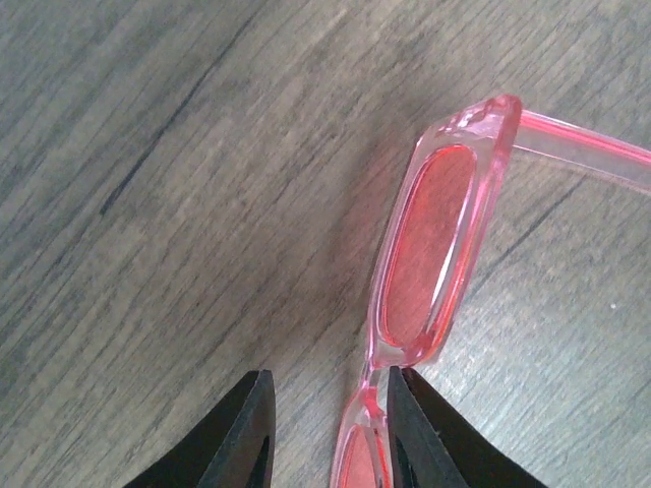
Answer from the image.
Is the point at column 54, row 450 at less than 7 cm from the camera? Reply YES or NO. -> NO
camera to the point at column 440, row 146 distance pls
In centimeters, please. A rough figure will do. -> 12 cm
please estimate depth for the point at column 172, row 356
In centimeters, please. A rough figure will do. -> 12 cm
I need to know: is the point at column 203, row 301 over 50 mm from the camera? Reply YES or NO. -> YES
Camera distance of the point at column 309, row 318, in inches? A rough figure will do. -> 5 in
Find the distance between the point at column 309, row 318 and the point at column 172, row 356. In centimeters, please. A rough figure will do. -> 4 cm
